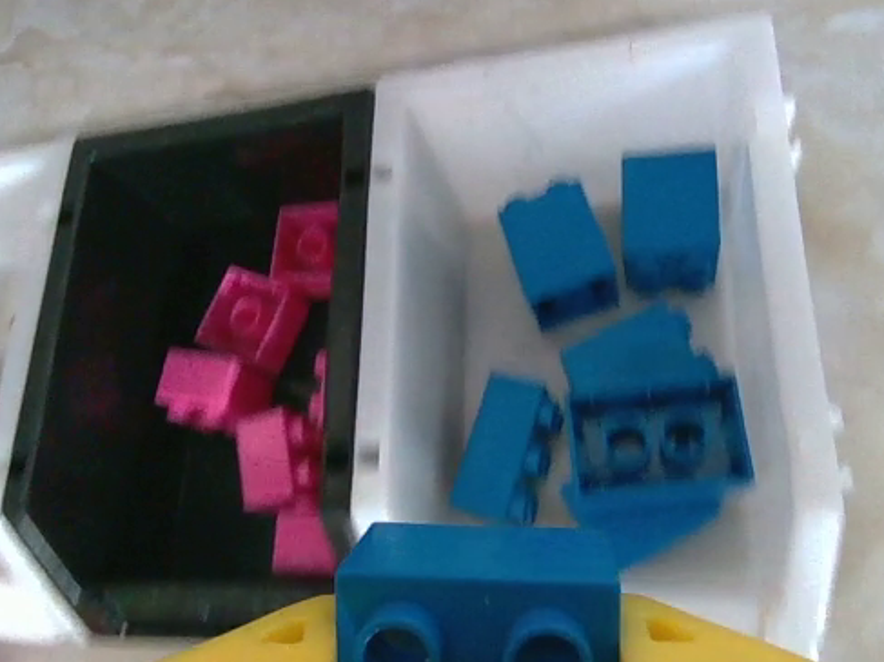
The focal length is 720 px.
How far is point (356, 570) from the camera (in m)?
0.075
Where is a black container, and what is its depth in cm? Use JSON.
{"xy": [120, 501], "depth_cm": 26.3}
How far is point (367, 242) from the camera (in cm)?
21.6
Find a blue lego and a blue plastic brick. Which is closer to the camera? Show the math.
Blue lego: pixel (516, 428), depth ≈ 23.2 cm
Blue plastic brick: pixel (480, 632), depth ≈ 7.4 cm
Compare the depths: 7.4 < 23.2
Answer: blue plastic brick
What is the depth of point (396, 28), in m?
0.340
